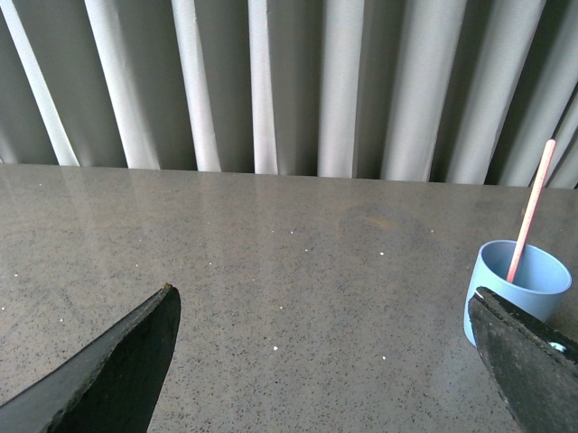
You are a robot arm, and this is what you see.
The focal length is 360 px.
**Question:** Compute the depth of the point at (x=107, y=326) in camera coordinates. Report lengths in inches.
**Answer:** 15.7 in

**Question:** Compute the depth of the point at (x=155, y=230) in camera coordinates. Report lengths in inches.
**Answer:** 22.3 in

**Question:** Compute the depth of the point at (x=232, y=277) in camera coordinates. Report lengths in inches.
**Answer:** 18.6 in

**Question:** Compute the depth of the point at (x=186, y=57) in camera coordinates. Report lengths in inches.
**Answer:** 24.3 in

**Question:** Compute the depth of the point at (x=46, y=363) in camera coordinates. Report lengths in inches.
**Answer:** 14.1 in

